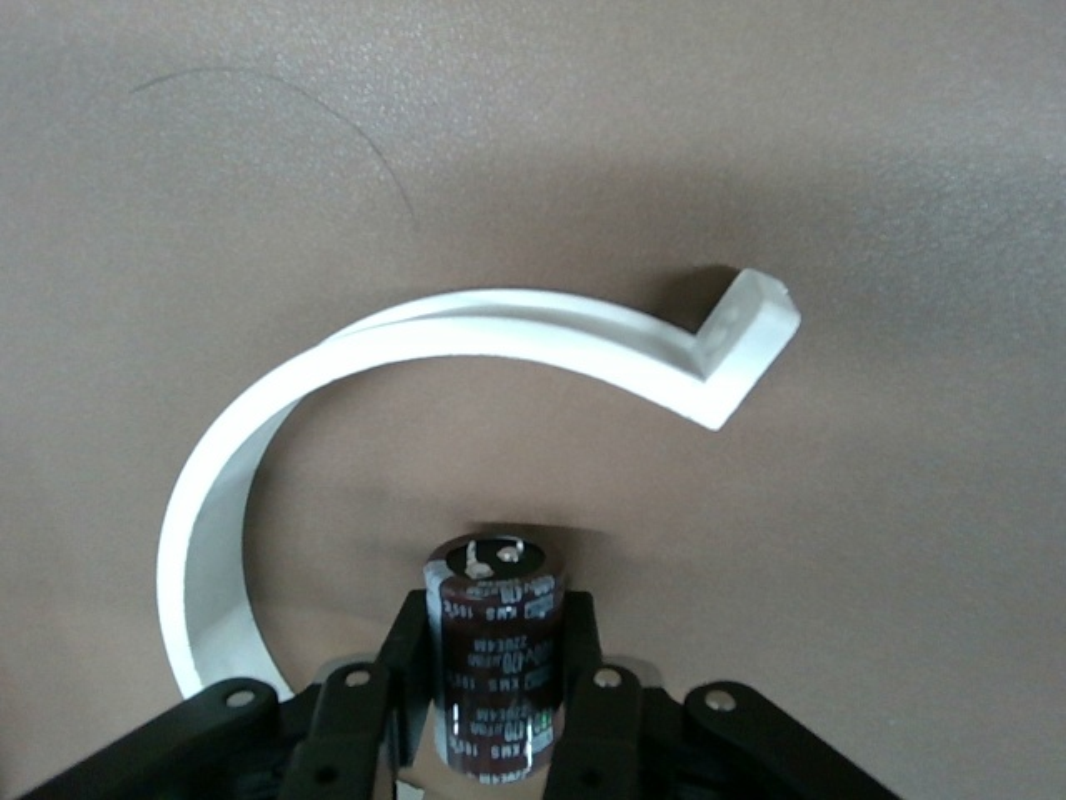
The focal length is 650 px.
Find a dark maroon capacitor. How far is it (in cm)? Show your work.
Pixel: (493, 584)
Edge pixels: (436, 661), (558, 652)
Size in the image = sqrt((558 - 436)**2 + (661 - 652)**2) = 122 px
Real size ~ 2.5 cm
Depth = focal length * real size / size in the image = 650 * 2.5 / 122 = 13.3 cm
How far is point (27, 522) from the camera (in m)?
0.174
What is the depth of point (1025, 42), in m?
0.113
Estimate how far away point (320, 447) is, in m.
0.156
